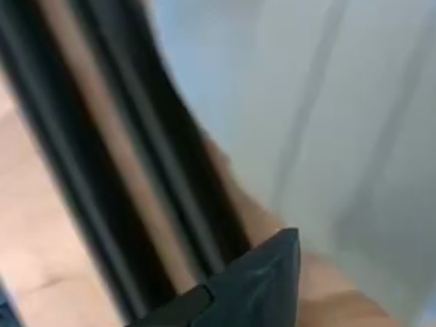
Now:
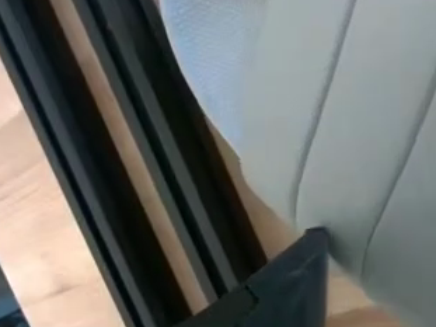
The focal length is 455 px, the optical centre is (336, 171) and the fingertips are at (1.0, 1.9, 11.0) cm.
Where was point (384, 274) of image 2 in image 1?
[364, 257]
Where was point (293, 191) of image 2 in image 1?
[279, 181]
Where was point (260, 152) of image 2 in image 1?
[248, 151]
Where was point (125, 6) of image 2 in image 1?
[119, 13]
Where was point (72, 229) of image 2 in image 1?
[64, 225]
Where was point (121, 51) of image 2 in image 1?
[114, 55]
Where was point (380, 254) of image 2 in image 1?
[360, 240]
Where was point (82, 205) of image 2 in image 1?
[76, 202]
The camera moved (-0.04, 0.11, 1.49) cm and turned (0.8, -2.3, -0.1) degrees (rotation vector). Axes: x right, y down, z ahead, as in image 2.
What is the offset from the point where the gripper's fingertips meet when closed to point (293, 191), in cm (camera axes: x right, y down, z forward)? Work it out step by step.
In image 1: (279, 181)
Lens distortion: small
Corrected for the turn = (279, 181) rotated by (-0.8, 2.3, 0.1) degrees = (297, 187)
Shift in x = 297 − 293 = 4 px, too small to triangulate
Depth by eye ≈ 11.2 cm
Right of the camera = (x − centre x) × depth / focal length = (293 − 336) × 11.2 / 455 = -1.1 cm
Down from the camera = (y − centre y) × depth / focal length = (191 − 171) × 11.2 / 455 = 0.5 cm
From the fingertips = (right, down, depth) − fingertips = (-1.1, 0.5, 11.2) − (1.0, 1.9, 11.0) = (-2.1, -1.4, 0.2) cm
Between the fingers? maybe
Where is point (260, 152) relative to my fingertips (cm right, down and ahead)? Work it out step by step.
In image 1: (248, 151)
Lens distortion: small
Corrected for the turn = (248, 151) rotated by (-0.8, 2.3, 0.1) degrees = (267, 157)
Shift in x = 267 − 260 = 7 px, too small to triangulate
Depth by eye ≈ 11.7 cm
Right of the camera = (x − centre x) × depth / focal length = (260 − 336) × 11.7 / 455 = -2.0 cm
Down from the camera = (y − centre y) × depth / focal length = (152 − 171) × 11.7 / 455 = -0.5 cm
From the fingertips = (right, down, depth) − fingertips = (-2.0, -0.5, 11.7) − (1.0, 1.9, 11.0) = (-3.0, -2.4, 0.7) cm
Between the fingers? no
